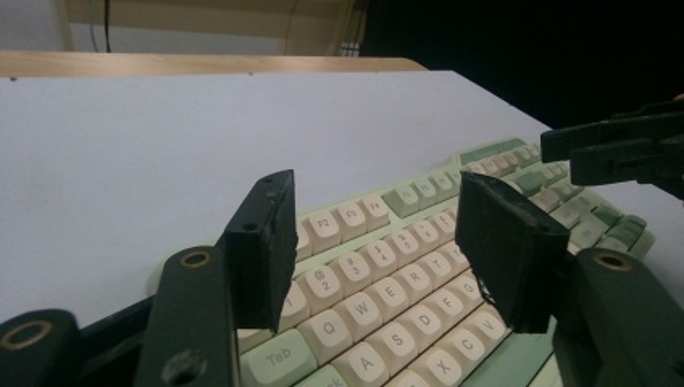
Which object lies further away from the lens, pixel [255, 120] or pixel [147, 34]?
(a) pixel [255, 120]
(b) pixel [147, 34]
b
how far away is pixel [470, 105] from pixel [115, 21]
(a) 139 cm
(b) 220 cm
a
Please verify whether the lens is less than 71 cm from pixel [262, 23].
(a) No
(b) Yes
a
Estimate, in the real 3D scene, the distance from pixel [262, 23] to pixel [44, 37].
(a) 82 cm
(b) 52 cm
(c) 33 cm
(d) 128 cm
a
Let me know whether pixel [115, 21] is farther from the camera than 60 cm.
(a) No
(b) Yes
b
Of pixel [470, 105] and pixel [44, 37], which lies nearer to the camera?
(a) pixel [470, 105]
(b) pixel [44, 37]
a
